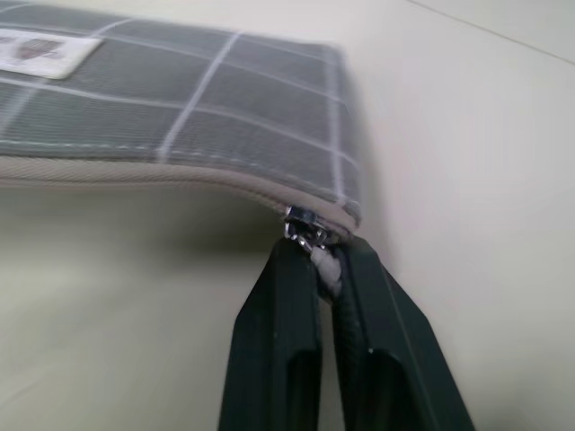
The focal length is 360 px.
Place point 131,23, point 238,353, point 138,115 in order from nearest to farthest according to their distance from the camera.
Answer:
point 238,353, point 138,115, point 131,23

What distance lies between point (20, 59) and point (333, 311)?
0.109 metres

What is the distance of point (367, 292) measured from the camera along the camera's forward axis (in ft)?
0.217

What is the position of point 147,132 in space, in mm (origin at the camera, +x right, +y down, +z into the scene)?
(-31, -19, 82)

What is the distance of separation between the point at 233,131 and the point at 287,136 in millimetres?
14

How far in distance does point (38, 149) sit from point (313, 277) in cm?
6.5

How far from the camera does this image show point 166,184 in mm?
78

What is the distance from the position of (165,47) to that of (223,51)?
2.0cm

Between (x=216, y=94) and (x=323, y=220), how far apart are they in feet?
0.163

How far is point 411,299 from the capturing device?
0.219 ft

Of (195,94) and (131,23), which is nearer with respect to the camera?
(195,94)

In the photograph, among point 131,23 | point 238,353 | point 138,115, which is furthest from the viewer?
point 131,23

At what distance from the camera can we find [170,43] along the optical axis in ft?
0.419

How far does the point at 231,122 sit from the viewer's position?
0.297 ft

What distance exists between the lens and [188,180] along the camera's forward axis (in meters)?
0.077

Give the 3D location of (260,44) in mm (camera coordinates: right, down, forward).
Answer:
(-9, -69, 145)

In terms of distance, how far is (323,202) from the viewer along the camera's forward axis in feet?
0.261

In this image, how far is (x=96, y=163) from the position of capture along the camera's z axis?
0.075m

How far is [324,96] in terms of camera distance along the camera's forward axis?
4.65 inches

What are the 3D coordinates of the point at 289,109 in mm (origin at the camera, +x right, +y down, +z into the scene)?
(2, -31, 104)

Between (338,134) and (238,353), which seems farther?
(338,134)

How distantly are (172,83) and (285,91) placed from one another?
0.035 metres
